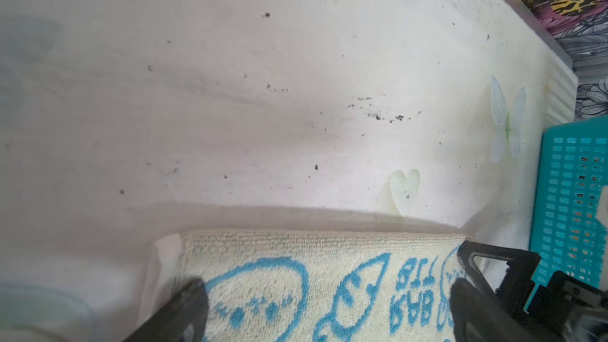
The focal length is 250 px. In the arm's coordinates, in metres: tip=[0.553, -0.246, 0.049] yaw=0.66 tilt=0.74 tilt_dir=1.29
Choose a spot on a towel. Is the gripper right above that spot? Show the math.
Towel: at (330, 306)
Going straight down, the gripper lands at: (291, 266)
Offset right in the image ~ 0.023 m
Offset up in the image ~ -0.028 m
Image right, in the arm's axes = (cos(yaw), sin(yaw)) = (cos(0.66), sin(0.66)) = (0.790, 0.613)
Image up, in the arm's axes = (-sin(yaw), cos(yaw)) = (-0.613, 0.790)
Move = offset right * image right + offset up * image up = 0.023 * (0.790, 0.613) + (-0.028) * (-0.613, 0.790) = (0.035, -0.008) m
New position = tip + move = (0.553, -0.246) + (0.035, -0.008) = (0.588, -0.254) m
Length of the move = sqrt(0.035**2 + (-0.008)**2) = 0.036 m
Lined up (within 0.02 m)? 0.036 >= 0.02, so no
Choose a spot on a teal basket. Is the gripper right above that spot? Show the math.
Teal basket: at (607, 150)
Going straight down, the gripper lands at: (291, 266)
Offset right in the image ~ 0.382 m
Offset up in the image ~ 0.042 m
Image right, in the arm's axes = (cos(yaw), sin(yaw)) = (cos(0.66), sin(0.66)) = (0.790, 0.613)
Image up, in the arm's axes = (-sin(yaw), cos(yaw)) = (-0.613, 0.790)
Move = offset right * image right + offset up * image up = 0.382 * (0.790, 0.613) + 0.042 * (-0.613, 0.790) = (0.276, 0.267) m
New position = tip + move = (0.553, -0.246) + (0.276, 0.267) = (0.829, 0.021) m
Length of the move = sqrt(0.276**2 + 0.267**2) = 0.384 m
Lined up (within 0.02 m)? 0.384 >= 0.02, so no
